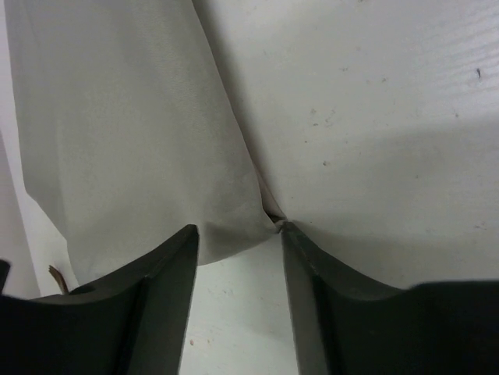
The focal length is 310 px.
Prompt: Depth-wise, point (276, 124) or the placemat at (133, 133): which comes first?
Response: point (276, 124)

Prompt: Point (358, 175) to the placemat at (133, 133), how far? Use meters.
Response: 0.164 meters

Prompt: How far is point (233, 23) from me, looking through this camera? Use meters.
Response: 0.140 meters

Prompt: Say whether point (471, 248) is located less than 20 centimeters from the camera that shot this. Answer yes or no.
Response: yes

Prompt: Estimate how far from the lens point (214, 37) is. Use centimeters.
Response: 15.1 centimeters

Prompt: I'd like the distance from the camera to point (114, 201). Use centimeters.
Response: 25.7 centimeters

